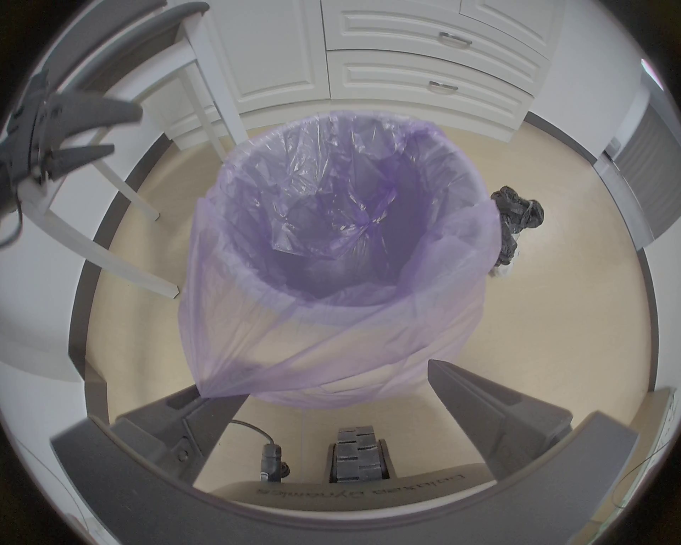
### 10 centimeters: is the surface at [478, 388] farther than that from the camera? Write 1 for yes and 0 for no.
0

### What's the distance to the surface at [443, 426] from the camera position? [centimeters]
23.1

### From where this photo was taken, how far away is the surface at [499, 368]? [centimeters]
26.6

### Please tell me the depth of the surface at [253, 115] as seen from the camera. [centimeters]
55.6

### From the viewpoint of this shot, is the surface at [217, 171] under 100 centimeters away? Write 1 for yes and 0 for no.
1

